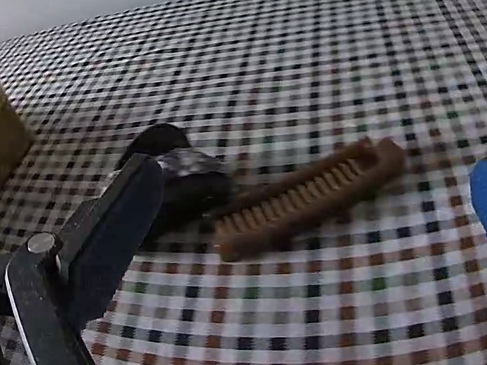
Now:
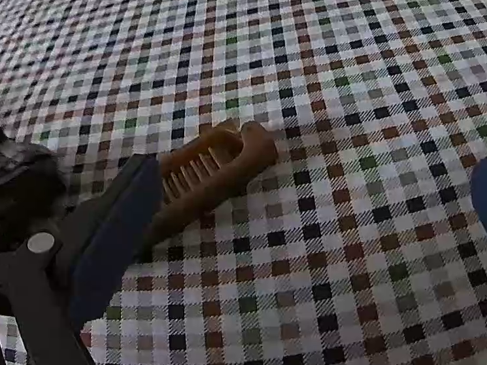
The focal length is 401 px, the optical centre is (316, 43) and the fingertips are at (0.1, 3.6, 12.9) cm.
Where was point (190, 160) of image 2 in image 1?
[331, 168]
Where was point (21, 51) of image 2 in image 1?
[145, 72]
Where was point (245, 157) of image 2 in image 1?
[380, 168]
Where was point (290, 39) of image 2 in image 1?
[407, 80]
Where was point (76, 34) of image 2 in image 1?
[204, 63]
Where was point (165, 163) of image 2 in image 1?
[306, 171]
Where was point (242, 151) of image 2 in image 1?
[379, 162]
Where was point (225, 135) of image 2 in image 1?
[362, 149]
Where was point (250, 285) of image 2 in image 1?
[380, 268]
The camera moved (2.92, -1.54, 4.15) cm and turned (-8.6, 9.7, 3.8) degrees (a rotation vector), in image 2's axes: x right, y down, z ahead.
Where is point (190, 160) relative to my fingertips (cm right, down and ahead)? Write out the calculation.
Same point in image 1: (331, 168)
Lens distortion: too large to triangulate
Estimated depth ≈ 15.0 cm
Right of the camera ≈ -5.0 cm
Down from the camera ≈ 4.7 cm
From the fingertips = (right, down, depth) − fingertips = (-5.0, 4.7, 15.0) − (0.1, 3.6, 12.9) = (-5.1, 1.1, 2.1) cm
Between the fingers? no
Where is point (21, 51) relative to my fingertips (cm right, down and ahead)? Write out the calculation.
Same point in image 1: (145, 72)
Lens distortion: too large to triangulate
Estimated depth ≈ 23.7 cm
Right of the camera ≈ -21.7 cm
Down from the camera ≈ 0.6 cm
From the fingertips = (right, down, depth) − fingertips = (-21.7, 0.6, 23.7) − (0.1, 3.6, 12.9) = (-21.8, -3.0, 10.8) cm
Between the fingers? no
